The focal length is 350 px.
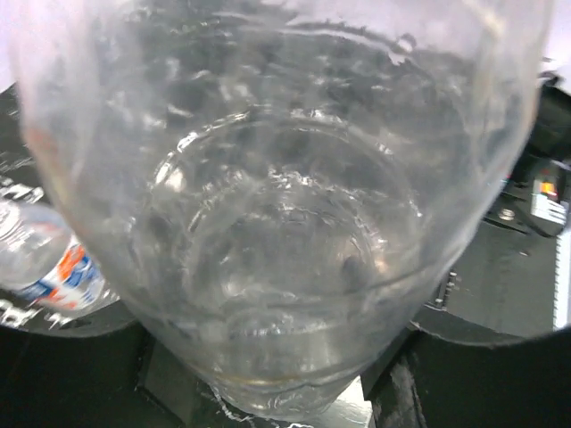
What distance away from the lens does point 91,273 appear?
0.31m

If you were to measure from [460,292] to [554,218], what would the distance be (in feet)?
0.61

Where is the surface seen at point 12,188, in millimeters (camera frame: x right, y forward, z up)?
(-379, 474, 40)

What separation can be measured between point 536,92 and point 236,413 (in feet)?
1.54

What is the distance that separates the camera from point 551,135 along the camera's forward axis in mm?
381

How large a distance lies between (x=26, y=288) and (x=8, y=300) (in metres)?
0.18

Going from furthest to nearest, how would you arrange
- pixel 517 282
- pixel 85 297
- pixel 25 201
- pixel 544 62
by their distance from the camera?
pixel 544 62
pixel 25 201
pixel 517 282
pixel 85 297

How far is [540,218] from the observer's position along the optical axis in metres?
0.46

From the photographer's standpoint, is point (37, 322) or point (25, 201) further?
point (25, 201)

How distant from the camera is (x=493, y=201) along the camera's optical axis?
0.47 m

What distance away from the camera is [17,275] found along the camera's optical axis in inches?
10.10

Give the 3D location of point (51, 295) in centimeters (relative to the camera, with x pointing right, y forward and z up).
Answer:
(-19.4, 28.3, -6.4)

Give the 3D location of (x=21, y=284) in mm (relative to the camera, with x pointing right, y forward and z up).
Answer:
(-202, 262, -51)

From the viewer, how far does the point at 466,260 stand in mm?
428

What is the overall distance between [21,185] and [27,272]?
0.29m

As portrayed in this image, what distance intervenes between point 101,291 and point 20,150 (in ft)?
1.08

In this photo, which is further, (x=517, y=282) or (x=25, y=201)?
(x=25, y=201)

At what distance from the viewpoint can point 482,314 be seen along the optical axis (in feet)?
1.29

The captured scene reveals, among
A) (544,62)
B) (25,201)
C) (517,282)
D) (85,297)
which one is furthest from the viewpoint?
(544,62)

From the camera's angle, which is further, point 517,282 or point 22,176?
point 22,176

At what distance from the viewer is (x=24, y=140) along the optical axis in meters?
0.52

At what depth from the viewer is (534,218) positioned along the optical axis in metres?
0.46
